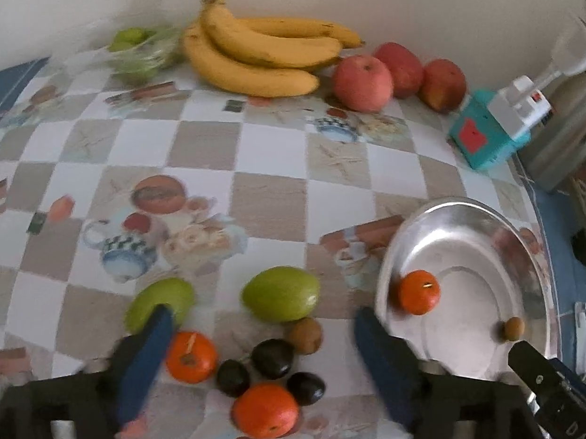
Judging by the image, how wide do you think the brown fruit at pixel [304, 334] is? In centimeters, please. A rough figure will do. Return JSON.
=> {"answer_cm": 2}
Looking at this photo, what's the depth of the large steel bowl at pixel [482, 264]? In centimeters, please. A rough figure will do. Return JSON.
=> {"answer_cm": 23}
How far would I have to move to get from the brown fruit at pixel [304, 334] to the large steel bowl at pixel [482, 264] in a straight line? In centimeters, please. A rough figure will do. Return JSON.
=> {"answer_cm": 21}
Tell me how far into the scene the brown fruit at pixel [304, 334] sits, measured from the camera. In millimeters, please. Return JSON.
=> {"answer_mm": 182}
